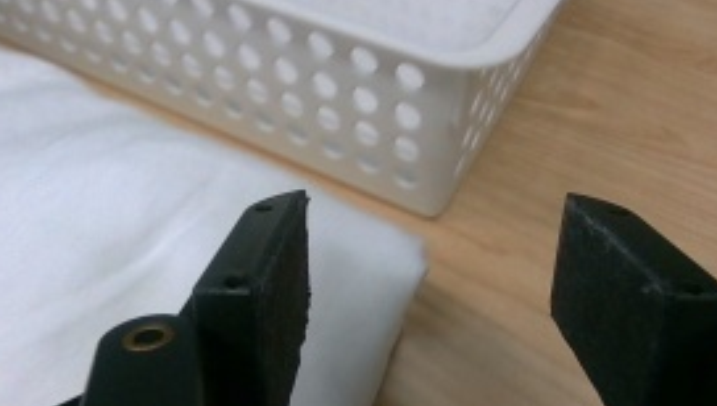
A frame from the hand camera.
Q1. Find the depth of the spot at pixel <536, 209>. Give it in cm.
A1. It's 22.2 cm away.

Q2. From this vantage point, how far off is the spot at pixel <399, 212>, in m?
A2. Its depth is about 0.223 m.

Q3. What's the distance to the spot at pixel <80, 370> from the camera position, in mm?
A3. Its depth is about 157 mm.

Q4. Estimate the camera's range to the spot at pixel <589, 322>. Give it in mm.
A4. I'd estimate 87 mm.

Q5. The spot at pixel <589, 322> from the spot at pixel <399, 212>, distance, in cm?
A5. Straight line: 13.8 cm.

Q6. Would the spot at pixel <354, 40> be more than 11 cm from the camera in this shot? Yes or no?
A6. yes

